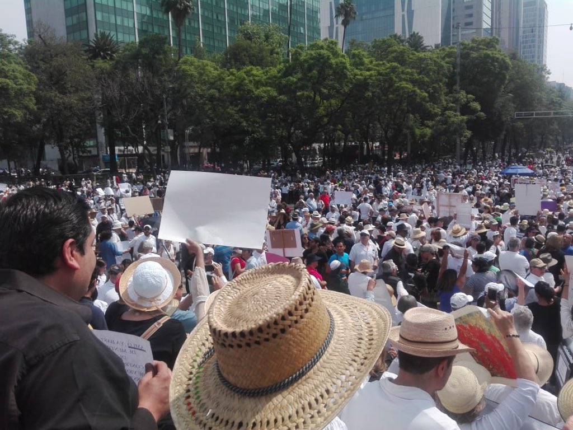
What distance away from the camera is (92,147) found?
58.9 meters

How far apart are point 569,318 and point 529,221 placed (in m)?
7.08

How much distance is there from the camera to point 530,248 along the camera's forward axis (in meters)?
8.19

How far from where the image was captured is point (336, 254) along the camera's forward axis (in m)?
8.28

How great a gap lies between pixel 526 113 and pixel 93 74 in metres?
40.6

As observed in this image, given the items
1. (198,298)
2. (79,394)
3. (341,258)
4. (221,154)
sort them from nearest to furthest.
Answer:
1. (79,394)
2. (198,298)
3. (341,258)
4. (221,154)

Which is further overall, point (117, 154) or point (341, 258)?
point (117, 154)

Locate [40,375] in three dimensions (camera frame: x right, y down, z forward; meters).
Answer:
(-0.61, 0.40, 1.20)

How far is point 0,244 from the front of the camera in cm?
150

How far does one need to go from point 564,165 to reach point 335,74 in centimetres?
2348

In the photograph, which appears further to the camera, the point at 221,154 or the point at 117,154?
the point at 117,154

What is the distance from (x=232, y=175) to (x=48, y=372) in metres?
2.46

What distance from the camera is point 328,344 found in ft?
5.81

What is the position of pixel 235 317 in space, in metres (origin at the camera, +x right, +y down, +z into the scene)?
(-0.18, 0.36, 1.70)

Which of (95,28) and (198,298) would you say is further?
(95,28)

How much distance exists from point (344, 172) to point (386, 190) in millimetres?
14067

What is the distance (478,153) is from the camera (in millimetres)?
63531

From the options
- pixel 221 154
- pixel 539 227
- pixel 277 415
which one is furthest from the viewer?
pixel 221 154

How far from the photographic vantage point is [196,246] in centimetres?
346

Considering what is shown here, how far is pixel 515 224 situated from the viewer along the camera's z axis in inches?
401

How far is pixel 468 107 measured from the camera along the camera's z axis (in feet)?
141

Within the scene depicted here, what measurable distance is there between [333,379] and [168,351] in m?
1.44

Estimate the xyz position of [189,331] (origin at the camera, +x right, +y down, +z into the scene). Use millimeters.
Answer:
(-703, 840, 3518)
